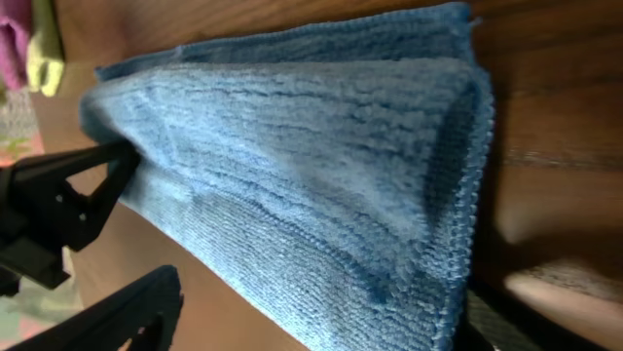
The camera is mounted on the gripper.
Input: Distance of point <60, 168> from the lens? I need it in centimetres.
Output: Depth: 21.6 cm.
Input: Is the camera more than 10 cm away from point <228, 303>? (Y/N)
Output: Y
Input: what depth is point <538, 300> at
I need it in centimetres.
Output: I'd say 8.0 cm.
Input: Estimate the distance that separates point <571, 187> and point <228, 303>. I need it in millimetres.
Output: Straight line: 194 mm.
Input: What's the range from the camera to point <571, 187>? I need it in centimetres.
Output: Roughly 7.1 cm.
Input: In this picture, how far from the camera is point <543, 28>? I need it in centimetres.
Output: Close to 6.9 cm.
